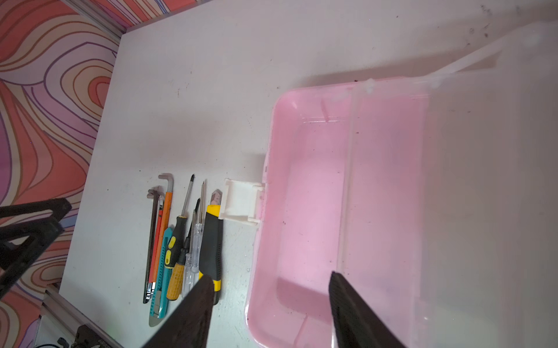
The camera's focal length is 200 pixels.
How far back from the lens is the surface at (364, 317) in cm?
~6.5 centimetres.
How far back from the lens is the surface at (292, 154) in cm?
~29.4 centimetres.
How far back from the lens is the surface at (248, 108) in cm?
~34.8 centimetres.
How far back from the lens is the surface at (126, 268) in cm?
~41.3 centimetres.
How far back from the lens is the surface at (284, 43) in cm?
~33.9 centimetres.
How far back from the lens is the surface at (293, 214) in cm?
~27.7 centimetres.
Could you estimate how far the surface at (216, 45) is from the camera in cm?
~41.3 centimetres.
